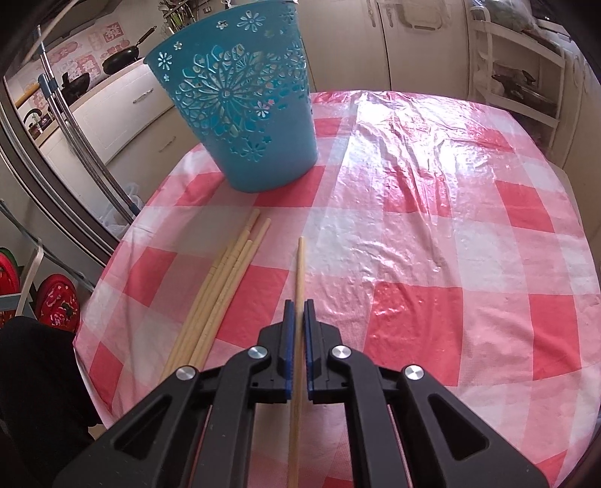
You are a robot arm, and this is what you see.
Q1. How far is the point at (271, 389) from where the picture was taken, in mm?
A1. 66 millimetres.

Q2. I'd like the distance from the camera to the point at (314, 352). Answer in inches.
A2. 3.2 inches.

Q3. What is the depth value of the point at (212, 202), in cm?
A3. 21.5 centimetres.

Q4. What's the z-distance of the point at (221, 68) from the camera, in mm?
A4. 105 millimetres.

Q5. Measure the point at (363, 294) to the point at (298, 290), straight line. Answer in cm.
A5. 3.9 centimetres.

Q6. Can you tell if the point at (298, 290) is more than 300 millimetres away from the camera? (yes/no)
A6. No.

